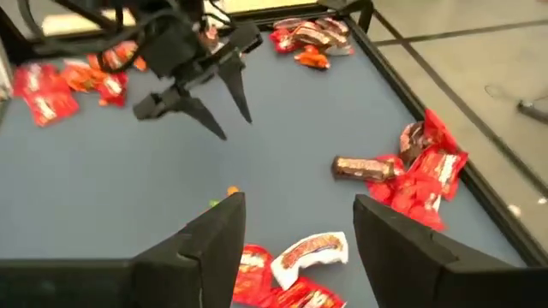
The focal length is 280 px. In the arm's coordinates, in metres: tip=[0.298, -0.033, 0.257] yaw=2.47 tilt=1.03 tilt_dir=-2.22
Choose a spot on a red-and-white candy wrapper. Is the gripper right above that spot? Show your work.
Red-and-white candy wrapper: pixel (322, 248)
Spot straight below the gripper: below the image
Offset right in the image: about 0.039 m
Offset up in the image: about 0.064 m
Image right, in the arm's axes = (cos(yaw), sin(yaw)) = (cos(2.47), sin(2.47)) = (-0.783, 0.622)
Image up, in the arm's axes = (-sin(yaw), cos(yaw)) = (-0.622, -0.783)
Move = offset right * image right + offset up * image up = 0.039 * (-0.783, 0.622) + 0.064 * (-0.622, -0.783) = (-0.070, -0.026) m
Goal = tip + move = (0.298, -0.033) + (-0.070, -0.026) = (0.228, -0.059) m
Distance to move = sqrt((-0.070)^2 + (-0.026)^2) = 0.075 m
Lined up (within 0.02 m)? 0.075 >= 0.02, so no
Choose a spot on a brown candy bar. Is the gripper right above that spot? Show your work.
Brown candy bar: pixel (362, 169)
Spot straight below the gripper: below the image
Offset right in the image: about 0.112 m
Offset up in the image: about 0.187 m
Image right, in the arm's axes = (cos(yaw), sin(yaw)) = (cos(2.47), sin(2.47)) = (-0.783, 0.622)
Image up, in the arm's axes = (-sin(yaw), cos(yaw)) = (-0.622, -0.783)
Move = offset right * image right + offset up * image up = 0.112 * (-0.783, 0.622) + 0.187 * (-0.622, -0.783) = (-0.204, -0.077) m
Goal = tip + move = (0.298, -0.033) + (-0.204, -0.077) = (0.094, -0.110) m
Distance to move = sqrt((-0.204)^2 + (-0.077)^2) = 0.218 m
Lined up (within 0.02 m)? 0.218 >= 0.02, so no
